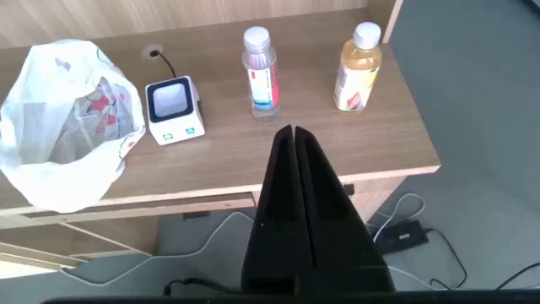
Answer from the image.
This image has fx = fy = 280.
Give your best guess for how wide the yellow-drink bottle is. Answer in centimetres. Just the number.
6.5
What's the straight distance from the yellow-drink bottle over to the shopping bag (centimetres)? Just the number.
60.5
